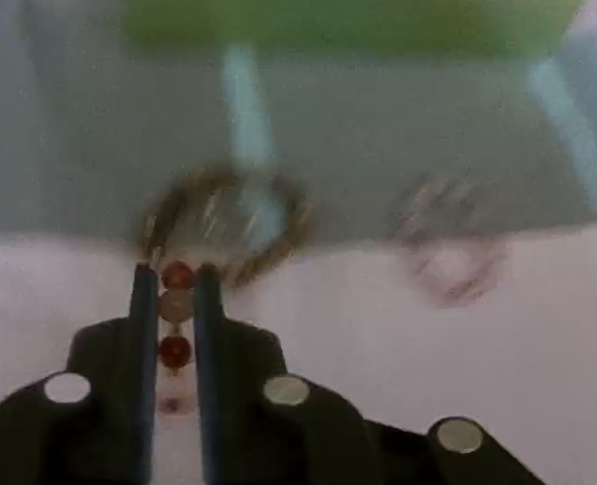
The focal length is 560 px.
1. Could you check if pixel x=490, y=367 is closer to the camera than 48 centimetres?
Yep.
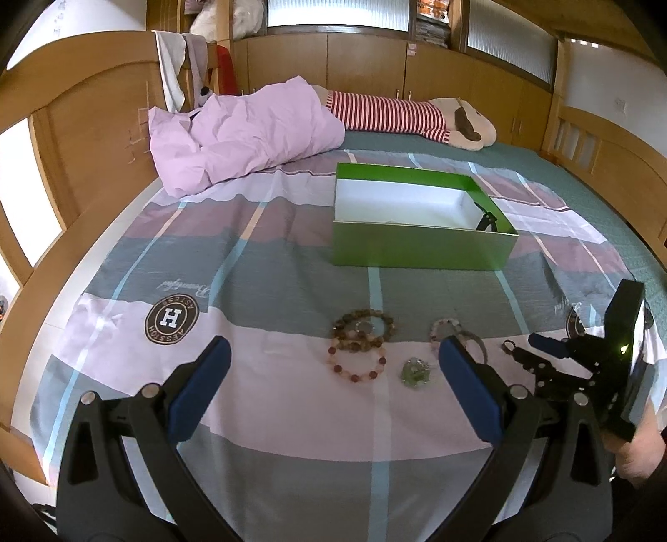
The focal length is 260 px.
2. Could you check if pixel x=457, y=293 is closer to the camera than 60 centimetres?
Yep.
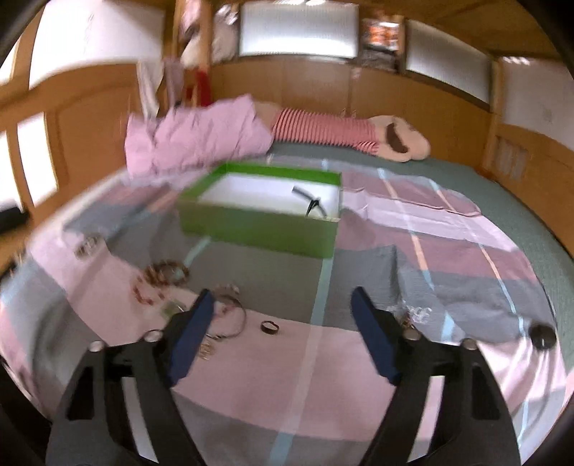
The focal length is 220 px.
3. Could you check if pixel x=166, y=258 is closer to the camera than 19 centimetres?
Nope.
